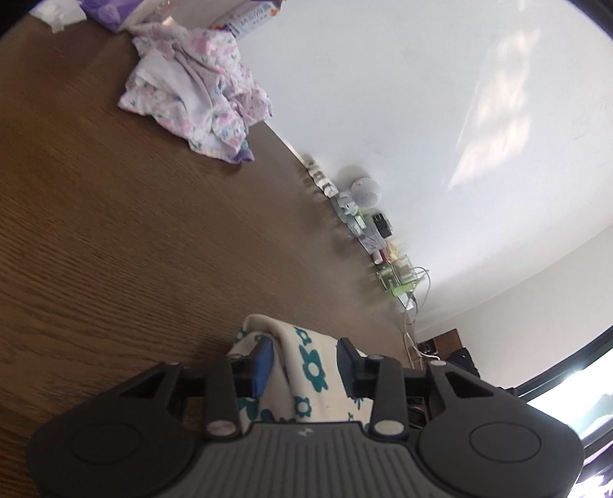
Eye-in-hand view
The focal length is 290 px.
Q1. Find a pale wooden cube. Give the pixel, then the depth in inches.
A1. I can't find the pale wooden cube in this picture.

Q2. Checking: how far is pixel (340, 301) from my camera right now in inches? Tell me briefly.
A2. Roughly 17.7 in from the viewpoint.

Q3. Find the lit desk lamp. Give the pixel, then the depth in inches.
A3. This photo doesn't show any lit desk lamp.

